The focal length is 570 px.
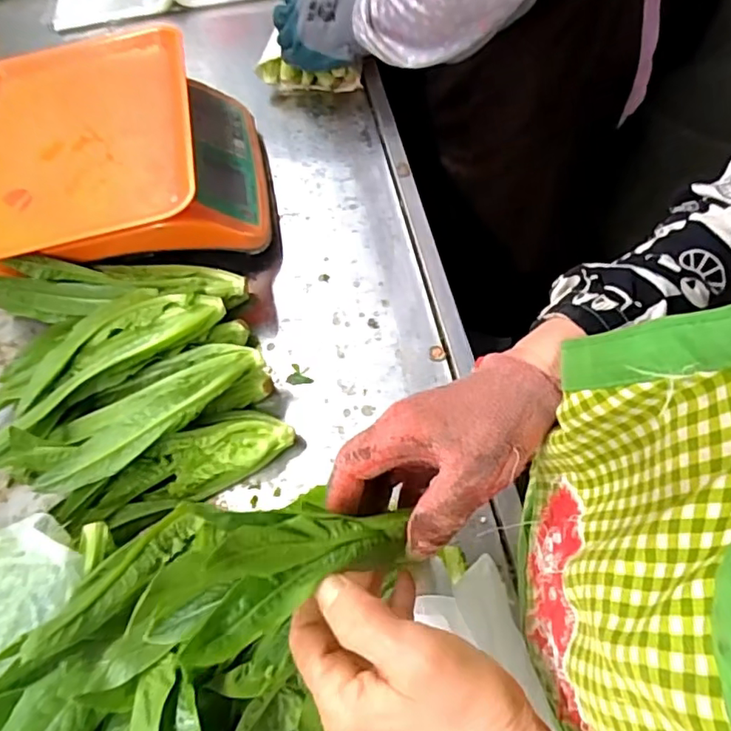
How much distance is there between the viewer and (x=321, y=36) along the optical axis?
2.042 ft

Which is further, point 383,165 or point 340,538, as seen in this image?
point 383,165

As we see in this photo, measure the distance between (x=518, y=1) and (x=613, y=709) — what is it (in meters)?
0.507

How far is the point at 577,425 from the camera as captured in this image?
26.2 cm

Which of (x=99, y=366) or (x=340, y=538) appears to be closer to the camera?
(x=340, y=538)

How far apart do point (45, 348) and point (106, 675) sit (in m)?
0.333

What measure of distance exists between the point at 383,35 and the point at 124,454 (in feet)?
1.554

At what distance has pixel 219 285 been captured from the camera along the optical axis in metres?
0.542

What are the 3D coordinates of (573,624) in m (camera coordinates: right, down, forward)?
(0.092, 0.114, 0.257)

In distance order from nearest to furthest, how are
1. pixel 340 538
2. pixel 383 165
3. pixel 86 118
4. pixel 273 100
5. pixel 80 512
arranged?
pixel 340 538, pixel 80 512, pixel 86 118, pixel 383 165, pixel 273 100

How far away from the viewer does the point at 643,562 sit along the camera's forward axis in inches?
7.92

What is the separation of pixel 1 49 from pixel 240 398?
0.767m

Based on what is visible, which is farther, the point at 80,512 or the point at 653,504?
the point at 80,512

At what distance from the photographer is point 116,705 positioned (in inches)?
13.07

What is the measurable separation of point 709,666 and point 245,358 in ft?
1.343

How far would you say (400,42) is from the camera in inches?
21.86

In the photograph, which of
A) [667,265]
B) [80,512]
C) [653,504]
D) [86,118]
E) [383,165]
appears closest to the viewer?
[653,504]

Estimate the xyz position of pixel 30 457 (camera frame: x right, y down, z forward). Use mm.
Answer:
(-256, 69, 445)

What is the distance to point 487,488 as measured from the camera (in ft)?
0.944

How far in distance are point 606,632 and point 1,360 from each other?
1.981 ft

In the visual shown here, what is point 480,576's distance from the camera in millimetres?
391

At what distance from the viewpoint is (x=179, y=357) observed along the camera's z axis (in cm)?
51.2

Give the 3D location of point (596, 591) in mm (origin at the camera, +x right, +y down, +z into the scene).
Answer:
(87, 85, 219)
